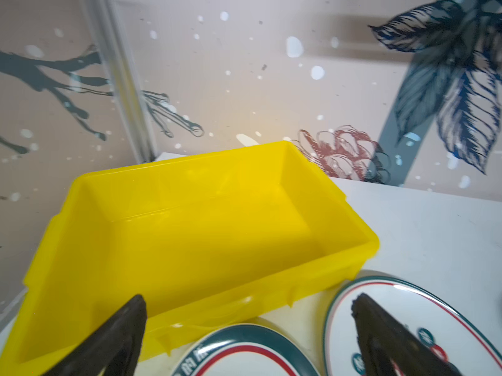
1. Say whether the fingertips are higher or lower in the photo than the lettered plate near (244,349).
Higher.
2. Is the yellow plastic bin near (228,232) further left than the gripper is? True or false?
True.
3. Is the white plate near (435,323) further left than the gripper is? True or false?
False.
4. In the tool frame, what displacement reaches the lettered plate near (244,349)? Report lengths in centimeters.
0.5 left, 17.8 down, 7.3 forward
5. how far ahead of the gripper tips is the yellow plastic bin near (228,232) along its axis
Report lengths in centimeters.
22.2
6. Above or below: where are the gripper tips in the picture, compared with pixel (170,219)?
Below.
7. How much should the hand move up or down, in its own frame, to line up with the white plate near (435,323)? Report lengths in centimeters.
18.9 down
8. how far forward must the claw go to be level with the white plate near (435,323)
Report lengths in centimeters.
10.7
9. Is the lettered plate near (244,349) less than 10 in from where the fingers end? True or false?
True.
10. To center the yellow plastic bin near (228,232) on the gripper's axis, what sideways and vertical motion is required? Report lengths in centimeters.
3.5 left, 14.2 down
